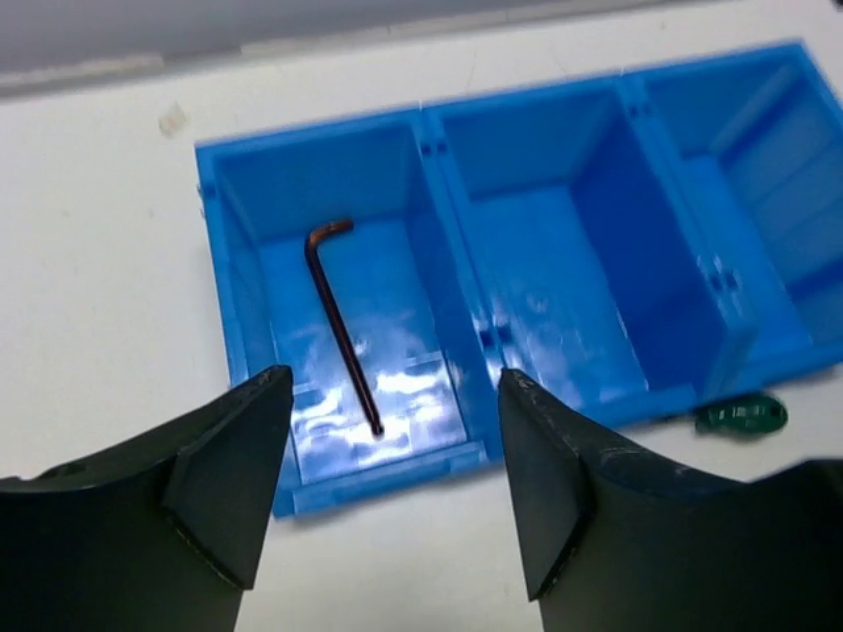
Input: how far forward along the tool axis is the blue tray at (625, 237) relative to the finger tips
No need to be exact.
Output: 22 cm in the pointing direction.
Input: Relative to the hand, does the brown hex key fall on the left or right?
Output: Hmm, left.
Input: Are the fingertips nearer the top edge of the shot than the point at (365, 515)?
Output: Yes.
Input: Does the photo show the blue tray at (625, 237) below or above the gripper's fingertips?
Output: In the photo, the blue tray at (625, 237) is above the gripper's fingertips.
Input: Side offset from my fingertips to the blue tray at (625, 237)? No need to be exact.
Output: Around 17 cm right.
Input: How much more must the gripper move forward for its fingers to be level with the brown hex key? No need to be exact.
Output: 25 cm forward.
